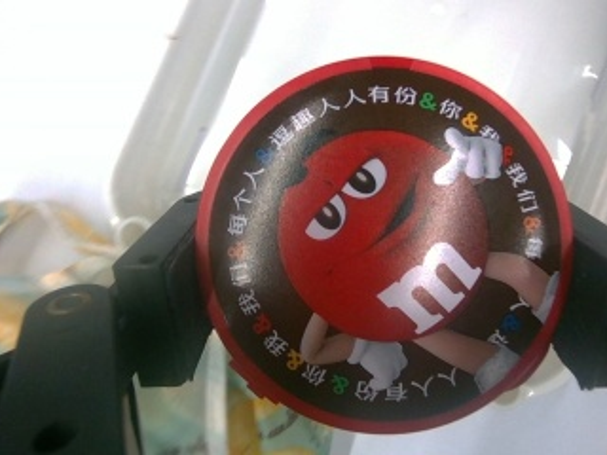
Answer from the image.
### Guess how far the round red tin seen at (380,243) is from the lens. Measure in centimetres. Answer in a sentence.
It's 7.8 cm away.

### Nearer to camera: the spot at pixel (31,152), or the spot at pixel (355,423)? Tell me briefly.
the spot at pixel (355,423)

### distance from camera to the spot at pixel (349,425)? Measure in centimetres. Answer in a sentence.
It's roughly 8.1 cm from the lens.

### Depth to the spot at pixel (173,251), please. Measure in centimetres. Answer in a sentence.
The depth is 7.9 cm.

